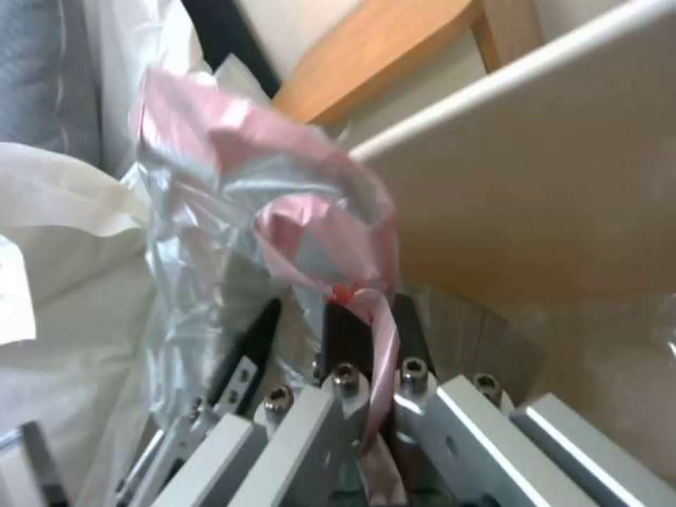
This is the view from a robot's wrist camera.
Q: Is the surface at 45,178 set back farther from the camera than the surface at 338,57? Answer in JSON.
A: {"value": false}
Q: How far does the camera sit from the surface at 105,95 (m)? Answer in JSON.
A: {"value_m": 0.595}
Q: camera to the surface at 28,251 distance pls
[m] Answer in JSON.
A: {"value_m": 0.307}
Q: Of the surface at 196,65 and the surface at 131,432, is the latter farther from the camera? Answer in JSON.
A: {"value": false}
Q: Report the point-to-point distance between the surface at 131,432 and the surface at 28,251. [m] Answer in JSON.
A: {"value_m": 0.187}
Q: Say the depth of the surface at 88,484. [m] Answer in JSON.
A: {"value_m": 0.367}
